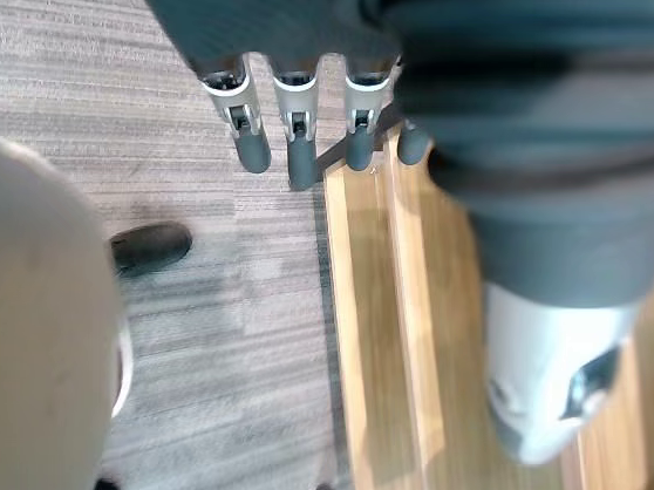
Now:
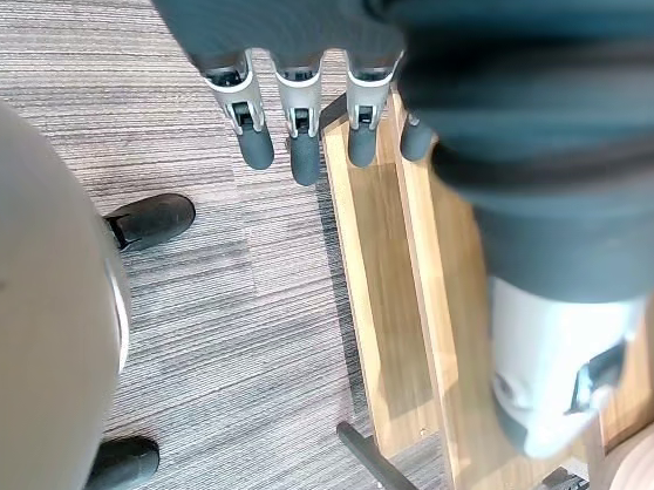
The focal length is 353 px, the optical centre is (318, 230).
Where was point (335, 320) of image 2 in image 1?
[323, 368]
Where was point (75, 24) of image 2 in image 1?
[100, 59]
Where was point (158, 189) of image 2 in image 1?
[159, 218]
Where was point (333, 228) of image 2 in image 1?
[328, 270]
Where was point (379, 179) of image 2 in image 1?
[377, 226]
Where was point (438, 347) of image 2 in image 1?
[425, 408]
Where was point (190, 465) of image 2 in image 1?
out of view
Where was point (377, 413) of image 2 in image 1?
[360, 477]
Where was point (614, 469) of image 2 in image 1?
out of view
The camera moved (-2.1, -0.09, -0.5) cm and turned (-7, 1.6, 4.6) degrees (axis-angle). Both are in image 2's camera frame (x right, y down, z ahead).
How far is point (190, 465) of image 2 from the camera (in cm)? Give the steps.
Same point in image 1: out of view, so can't triangulate
Depth ≈ 52.9 cm
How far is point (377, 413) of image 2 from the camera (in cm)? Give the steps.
Same point in image 1: (360, 477)
Lens distortion: small
Corrected for the turn = (360, 477) rotated by (7, -1.6, -4.6) degrees = (364, 414)
Shift in x = 364 - 377 = -13 px
Pixels from centre = 364 - 318 = 46 px
Depth = (focal length * move right - pixels from centre * move ahead) / shift = (353 * (-2.1) - 46 * (-0.5)) / (-13) = (-741.3 - (-23)) / (-13) = -718.3 / (-13) = 55.3 cm
